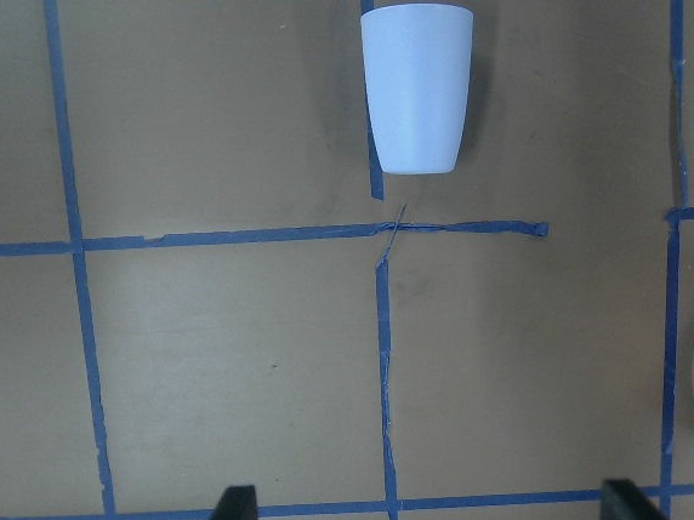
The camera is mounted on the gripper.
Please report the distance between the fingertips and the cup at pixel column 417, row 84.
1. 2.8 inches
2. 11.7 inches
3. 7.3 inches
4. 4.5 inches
2. 11.7 inches
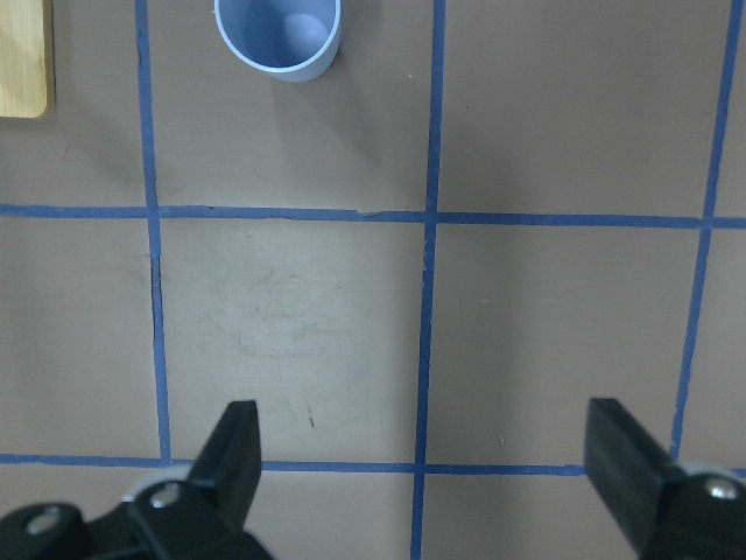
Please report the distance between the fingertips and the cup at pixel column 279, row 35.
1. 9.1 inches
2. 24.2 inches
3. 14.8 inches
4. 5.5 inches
3. 14.8 inches
